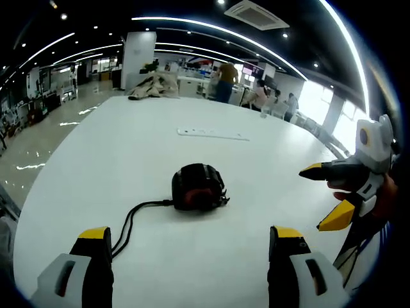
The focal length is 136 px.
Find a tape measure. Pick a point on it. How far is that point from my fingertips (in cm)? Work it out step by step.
Where the fingertips would meet: at (200, 226), depth ≈ 11.6 cm
Tape measure: at (199, 186), depth ≈ 19.9 cm
Forward = object depth − fingertip depth = 19.9 − 11.6 = 8.3 cm
Right of the fingertips ≈ 0.0 cm
Down from the fingertips ≈ -2.4 cm
Distance = √(forward² + right² + down²) = √(8.3² + 0.0² + (-2.4)²) = 8.6 cm
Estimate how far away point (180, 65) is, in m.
4.918
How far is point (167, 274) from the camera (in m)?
0.145
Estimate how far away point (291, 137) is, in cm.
78.7
